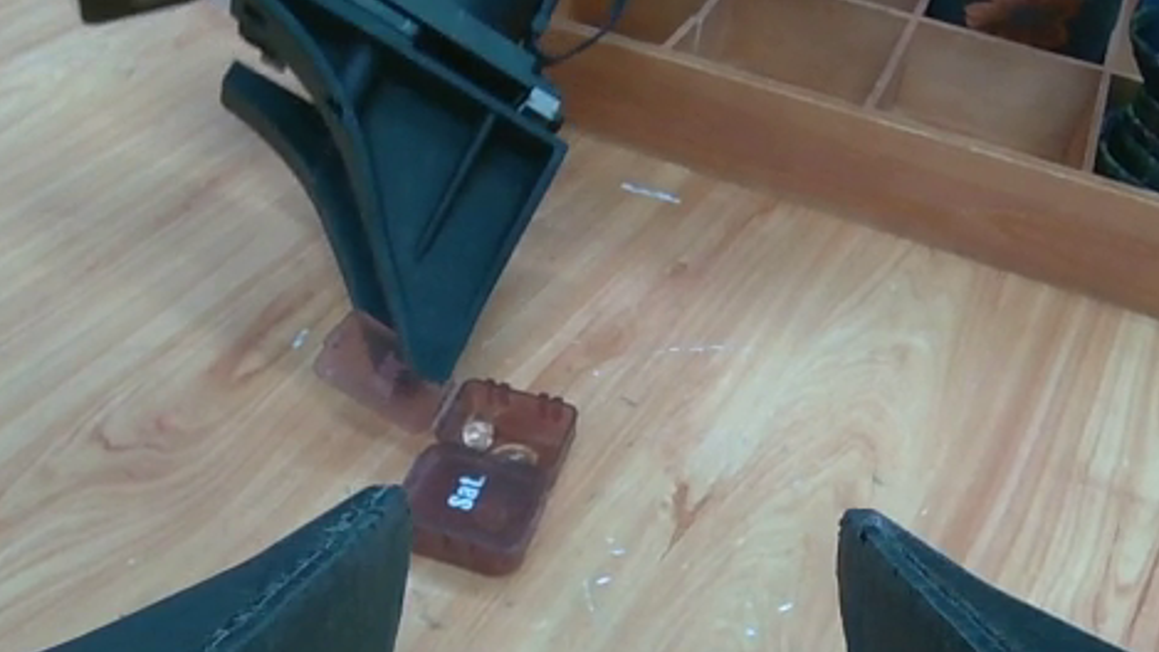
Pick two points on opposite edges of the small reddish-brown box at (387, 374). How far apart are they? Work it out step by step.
Real span ≈ 3.9 cm
Edges: (327, 336), (438, 406)
Span in the image = √((438 - 327)² + (406 - 336)²) = 131 px
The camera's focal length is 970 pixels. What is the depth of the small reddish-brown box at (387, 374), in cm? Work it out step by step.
Depth = focal length · real span / span in the image = 970 · 3.9 / 131 = 28.9 cm
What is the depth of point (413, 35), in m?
0.269
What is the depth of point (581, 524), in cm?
29.9
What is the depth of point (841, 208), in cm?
40.2
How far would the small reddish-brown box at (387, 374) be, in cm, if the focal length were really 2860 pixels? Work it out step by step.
Depth = focal length · real span / span in the image = 2860 · 3.9 / 131 = 85.1 cm
